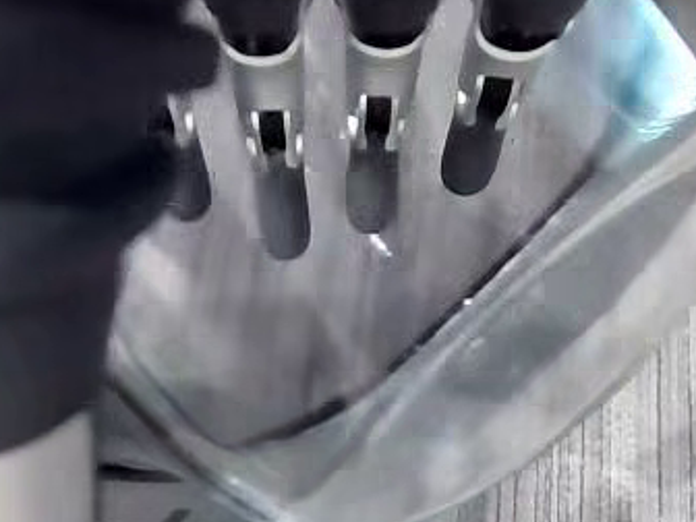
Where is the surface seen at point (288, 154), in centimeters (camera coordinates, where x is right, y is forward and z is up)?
(-1.4, 16.0, 2.5)

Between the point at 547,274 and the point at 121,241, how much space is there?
0.528 feet

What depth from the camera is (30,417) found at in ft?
0.22

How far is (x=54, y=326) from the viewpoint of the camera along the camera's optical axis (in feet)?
0.21

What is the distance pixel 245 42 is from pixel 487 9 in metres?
0.04

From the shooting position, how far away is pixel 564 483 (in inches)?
23.99

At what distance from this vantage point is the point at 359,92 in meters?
0.15

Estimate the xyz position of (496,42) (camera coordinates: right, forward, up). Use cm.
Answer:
(2.8, 13.0, 4.1)

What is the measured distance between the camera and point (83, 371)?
7.1cm

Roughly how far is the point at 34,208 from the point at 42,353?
0.61 inches

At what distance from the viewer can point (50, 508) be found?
7.4cm

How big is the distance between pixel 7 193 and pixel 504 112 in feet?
0.39

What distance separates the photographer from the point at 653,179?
210mm

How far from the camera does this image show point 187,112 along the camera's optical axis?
0.12 metres

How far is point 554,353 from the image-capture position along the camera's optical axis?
20.6 cm

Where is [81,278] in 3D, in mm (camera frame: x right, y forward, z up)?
(-26, 65, -2)
